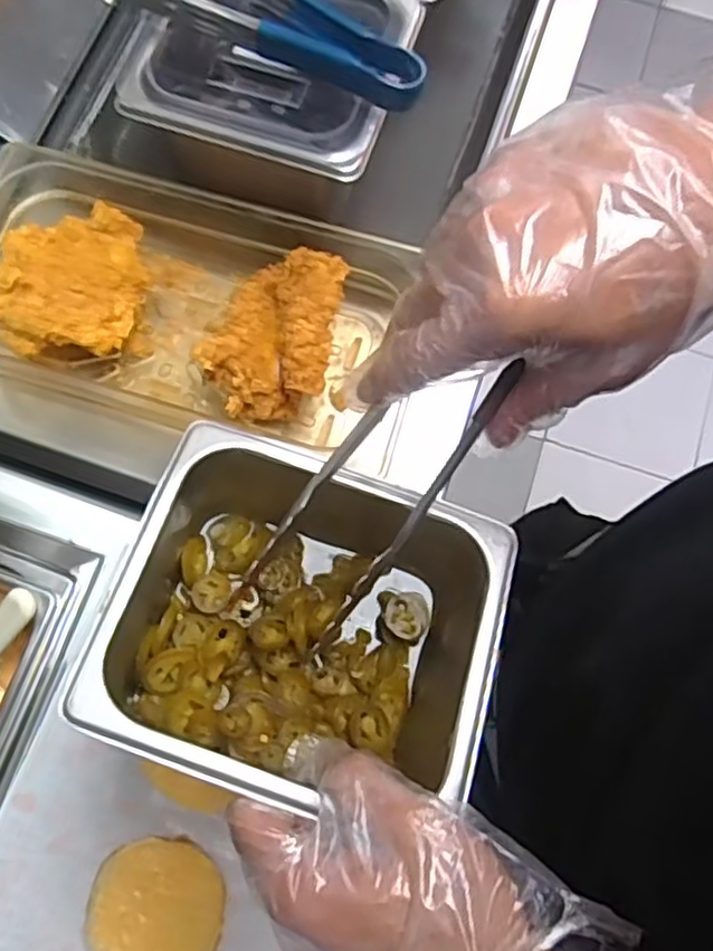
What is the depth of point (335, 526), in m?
0.318
